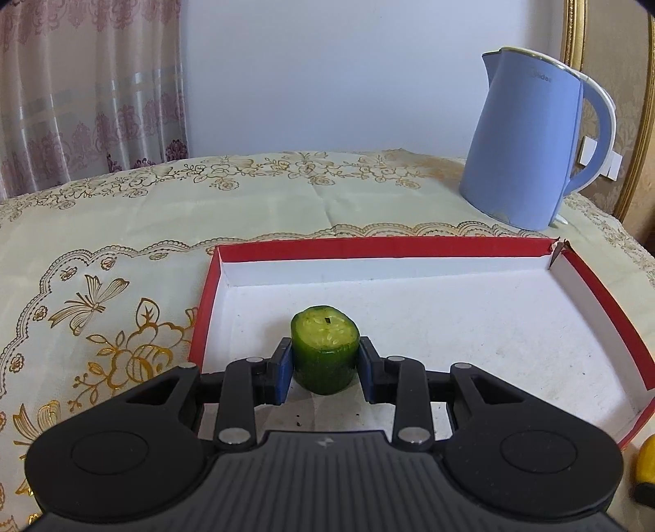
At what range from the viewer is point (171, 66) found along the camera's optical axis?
84.0cm

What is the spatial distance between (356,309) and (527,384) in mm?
130

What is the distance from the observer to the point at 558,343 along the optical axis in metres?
0.18

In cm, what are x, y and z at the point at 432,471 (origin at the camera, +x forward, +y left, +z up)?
(4.9, -2.1, -4.0)

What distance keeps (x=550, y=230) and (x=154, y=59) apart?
4.055ft

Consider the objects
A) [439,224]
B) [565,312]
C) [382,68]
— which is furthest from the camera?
[382,68]

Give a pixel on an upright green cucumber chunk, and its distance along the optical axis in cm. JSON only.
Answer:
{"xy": [324, 354], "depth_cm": 12.7}

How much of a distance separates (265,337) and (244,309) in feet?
0.09

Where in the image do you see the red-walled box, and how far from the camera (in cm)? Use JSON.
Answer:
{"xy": [381, 246], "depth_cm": 21.7}

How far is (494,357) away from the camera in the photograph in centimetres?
17.7

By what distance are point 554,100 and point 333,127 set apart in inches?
31.56

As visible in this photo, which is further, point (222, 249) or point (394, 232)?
point (394, 232)

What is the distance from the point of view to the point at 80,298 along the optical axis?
0.617 ft

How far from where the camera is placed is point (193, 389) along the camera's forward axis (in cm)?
8.2

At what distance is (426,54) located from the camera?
0.72 m

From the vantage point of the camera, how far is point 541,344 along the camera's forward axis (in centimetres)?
18.4

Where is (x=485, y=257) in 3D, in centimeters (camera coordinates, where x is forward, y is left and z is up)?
(23.6, -13.7, 1.2)

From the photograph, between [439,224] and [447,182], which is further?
[447,182]

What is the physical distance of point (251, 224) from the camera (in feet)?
0.94
